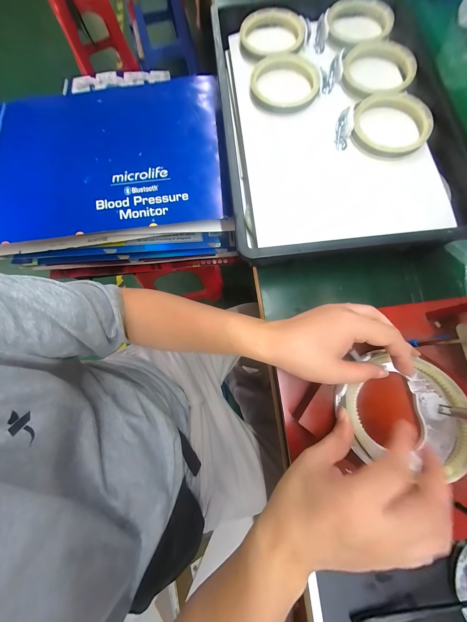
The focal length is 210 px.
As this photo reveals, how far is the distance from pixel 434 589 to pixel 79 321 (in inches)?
21.46

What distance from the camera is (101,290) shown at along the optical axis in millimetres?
277

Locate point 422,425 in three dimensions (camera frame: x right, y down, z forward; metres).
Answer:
(0.205, 0.124, 0.227)

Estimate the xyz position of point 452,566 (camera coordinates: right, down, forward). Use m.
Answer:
(0.281, 0.329, 0.269)

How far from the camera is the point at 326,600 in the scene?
0.28 metres

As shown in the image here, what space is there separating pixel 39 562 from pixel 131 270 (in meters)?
0.54

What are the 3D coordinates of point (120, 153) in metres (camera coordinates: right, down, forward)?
(-0.239, -0.332, 0.442)

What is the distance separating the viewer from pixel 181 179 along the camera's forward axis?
44.0 cm

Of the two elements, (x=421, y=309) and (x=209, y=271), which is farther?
(x=209, y=271)

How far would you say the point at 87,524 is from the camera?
21.8 centimetres

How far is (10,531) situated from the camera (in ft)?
0.51

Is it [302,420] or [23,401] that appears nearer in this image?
[23,401]

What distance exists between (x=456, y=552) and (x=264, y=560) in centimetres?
29.0

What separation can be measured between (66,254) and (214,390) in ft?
1.53

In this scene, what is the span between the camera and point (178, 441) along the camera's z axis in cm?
37.2

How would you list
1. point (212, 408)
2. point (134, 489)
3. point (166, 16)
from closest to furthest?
point (134, 489) → point (212, 408) → point (166, 16)

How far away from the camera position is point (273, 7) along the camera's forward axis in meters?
0.41

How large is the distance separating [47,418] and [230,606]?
249 millimetres

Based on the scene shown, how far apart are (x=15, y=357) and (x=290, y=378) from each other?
0.30 m

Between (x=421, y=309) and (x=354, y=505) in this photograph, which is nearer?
(x=354, y=505)

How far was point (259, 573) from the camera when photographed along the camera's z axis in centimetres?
18.4

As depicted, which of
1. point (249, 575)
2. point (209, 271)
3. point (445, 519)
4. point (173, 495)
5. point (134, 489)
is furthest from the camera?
point (209, 271)

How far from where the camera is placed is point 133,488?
0.953 ft
